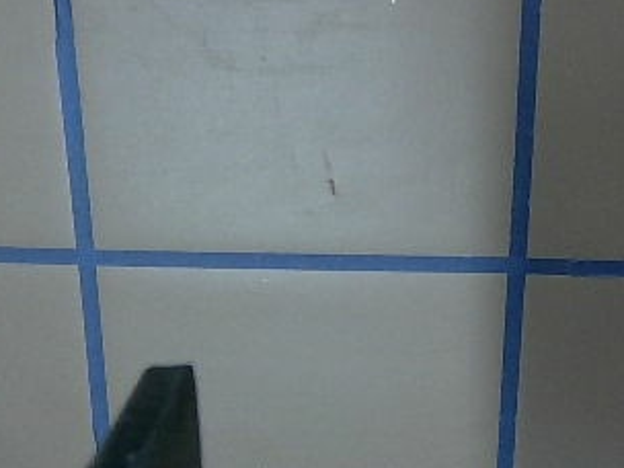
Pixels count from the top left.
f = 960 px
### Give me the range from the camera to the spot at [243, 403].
0.571 metres

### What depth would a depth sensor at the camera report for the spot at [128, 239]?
0.538 metres

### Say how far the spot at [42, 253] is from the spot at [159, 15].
0.152 metres

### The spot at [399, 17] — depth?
0.473 metres

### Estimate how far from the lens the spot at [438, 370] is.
0.549 metres

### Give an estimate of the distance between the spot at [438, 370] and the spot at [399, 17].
0.202 metres

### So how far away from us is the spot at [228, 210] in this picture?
0.525 metres

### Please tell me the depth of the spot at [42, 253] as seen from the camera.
0.549 metres

